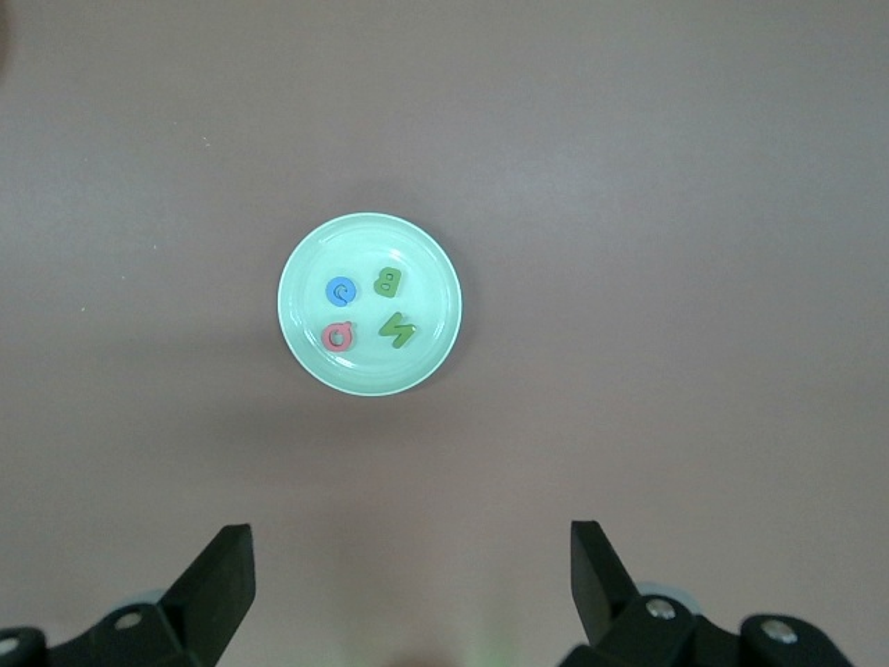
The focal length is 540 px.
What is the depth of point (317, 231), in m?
0.566
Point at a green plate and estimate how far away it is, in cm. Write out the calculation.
Location: (368, 292)
Edges: (278, 304), (460, 304)
Apparent size = 460 - 278 = 182 px
Actual size ≈ 19.6 cm
Distance from the camera = focal length * actual size / apparent size = 540 * 19.6 / 182 = 58.2 cm
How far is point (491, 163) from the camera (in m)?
0.576
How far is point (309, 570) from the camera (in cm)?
65.4
